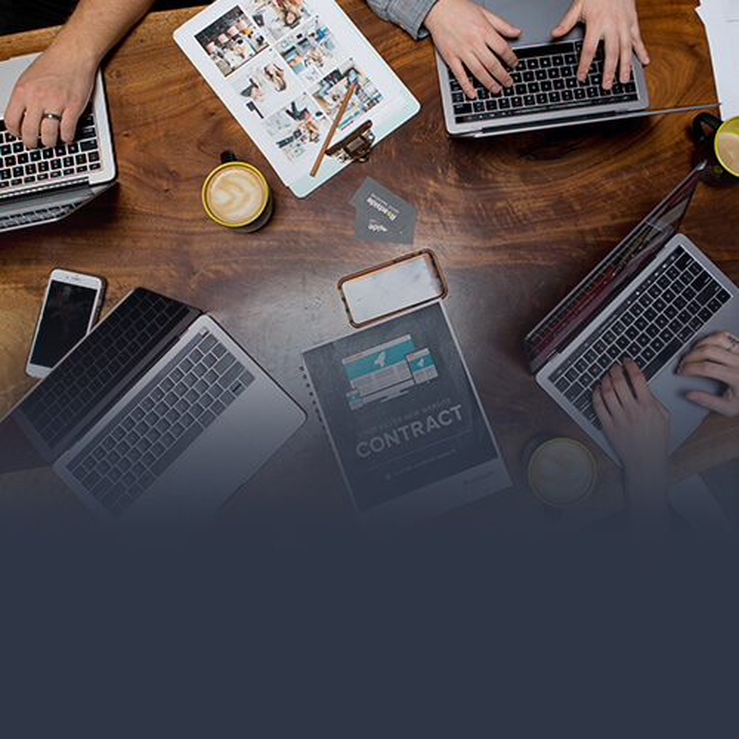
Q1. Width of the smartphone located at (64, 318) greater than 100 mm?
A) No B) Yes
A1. A) No

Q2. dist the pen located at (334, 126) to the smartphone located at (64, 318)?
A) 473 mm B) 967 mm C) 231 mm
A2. A) 473 mm

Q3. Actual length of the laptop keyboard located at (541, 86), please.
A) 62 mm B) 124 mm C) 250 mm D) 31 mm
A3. C) 250 mm

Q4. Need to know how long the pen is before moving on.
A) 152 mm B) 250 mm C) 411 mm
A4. A) 152 mm

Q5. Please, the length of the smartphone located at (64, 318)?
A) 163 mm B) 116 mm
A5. A) 163 mm

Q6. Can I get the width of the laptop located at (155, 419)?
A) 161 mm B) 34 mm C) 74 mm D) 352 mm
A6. D) 352 mm

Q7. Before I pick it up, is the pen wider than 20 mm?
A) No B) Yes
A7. A) No

